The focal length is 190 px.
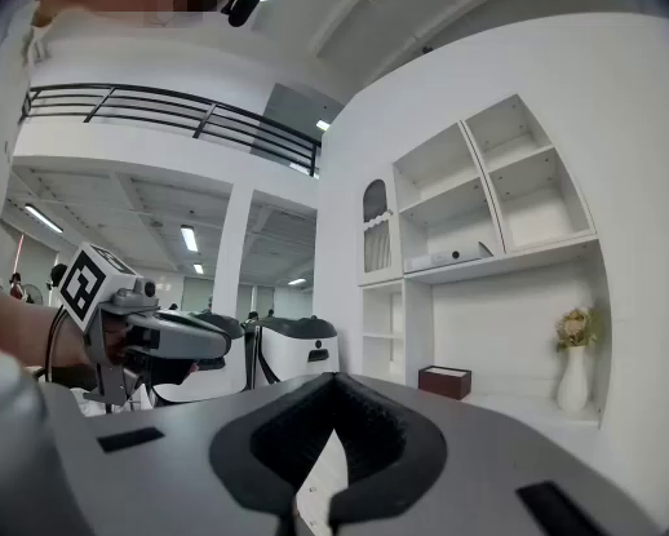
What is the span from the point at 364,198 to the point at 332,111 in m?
3.682

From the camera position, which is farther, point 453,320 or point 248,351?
point 248,351

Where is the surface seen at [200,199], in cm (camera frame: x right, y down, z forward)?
(-180.1, -93.9, 229.0)

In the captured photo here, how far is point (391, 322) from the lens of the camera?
1.104 metres

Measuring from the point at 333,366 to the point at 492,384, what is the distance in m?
0.940

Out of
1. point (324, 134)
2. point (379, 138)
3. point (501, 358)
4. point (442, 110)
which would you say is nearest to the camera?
point (501, 358)

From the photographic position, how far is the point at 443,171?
0.941 metres

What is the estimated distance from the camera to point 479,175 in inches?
22.86

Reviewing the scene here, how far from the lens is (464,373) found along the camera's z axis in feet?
2.063

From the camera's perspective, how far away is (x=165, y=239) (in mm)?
3307

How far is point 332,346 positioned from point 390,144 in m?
1.574

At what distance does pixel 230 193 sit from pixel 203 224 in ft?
4.336

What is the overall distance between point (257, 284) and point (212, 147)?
3138 mm

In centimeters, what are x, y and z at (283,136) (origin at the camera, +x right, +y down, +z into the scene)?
(-72.8, -188.1, 246.7)

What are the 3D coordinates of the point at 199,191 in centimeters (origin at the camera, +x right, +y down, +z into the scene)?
(-170.7, -98.0, 212.9)

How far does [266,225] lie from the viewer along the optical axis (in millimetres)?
3017

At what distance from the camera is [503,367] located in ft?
1.891

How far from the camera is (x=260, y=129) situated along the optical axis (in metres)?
2.242

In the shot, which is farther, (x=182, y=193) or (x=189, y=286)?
(x=189, y=286)

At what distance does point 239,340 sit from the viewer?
100.7cm

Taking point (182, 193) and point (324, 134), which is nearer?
point (182, 193)

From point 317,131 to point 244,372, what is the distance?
4.576 metres

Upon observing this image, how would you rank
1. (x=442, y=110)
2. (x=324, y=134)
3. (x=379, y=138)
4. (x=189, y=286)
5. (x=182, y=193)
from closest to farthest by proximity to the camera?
(x=442, y=110) → (x=379, y=138) → (x=182, y=193) → (x=324, y=134) → (x=189, y=286)
